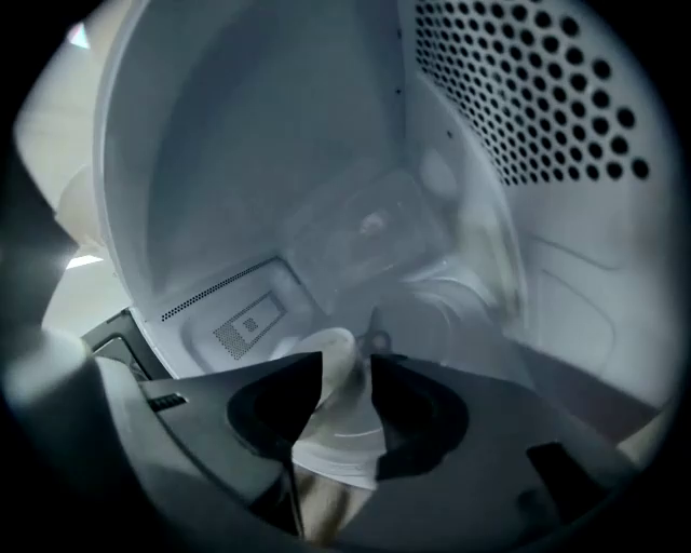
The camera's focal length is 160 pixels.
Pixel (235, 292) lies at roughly 9 inches from the camera.
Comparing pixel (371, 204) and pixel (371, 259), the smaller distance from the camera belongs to pixel (371, 204).
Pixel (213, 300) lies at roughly 7 inches from the camera.
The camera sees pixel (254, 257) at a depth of 10 inches.
